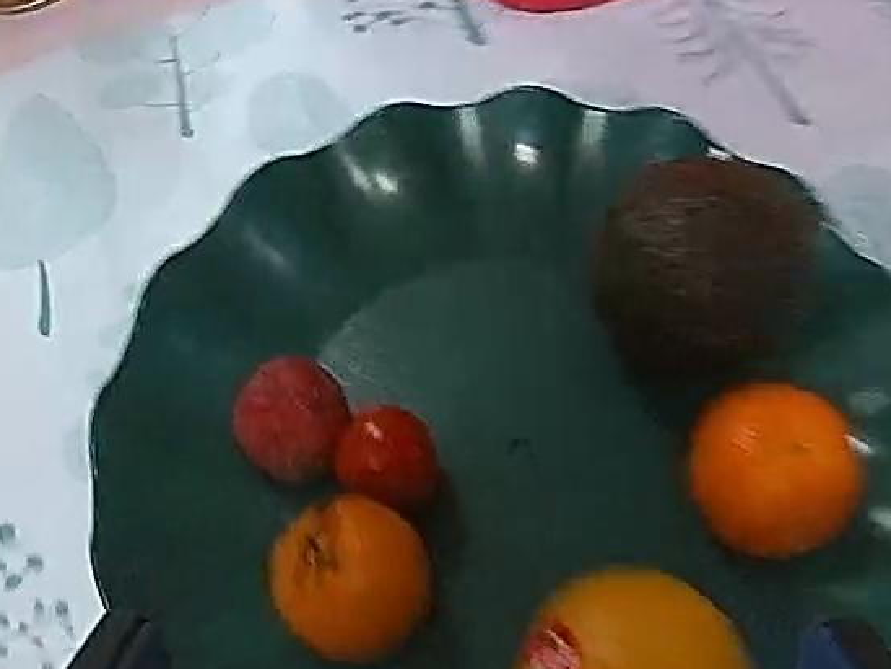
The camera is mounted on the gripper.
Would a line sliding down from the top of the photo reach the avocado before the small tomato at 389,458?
yes
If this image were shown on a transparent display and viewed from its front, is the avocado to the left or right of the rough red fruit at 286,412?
right
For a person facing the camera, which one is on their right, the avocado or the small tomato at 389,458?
the small tomato
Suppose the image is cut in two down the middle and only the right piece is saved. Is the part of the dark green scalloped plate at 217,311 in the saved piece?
no
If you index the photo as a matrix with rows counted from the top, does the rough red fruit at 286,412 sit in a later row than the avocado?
yes
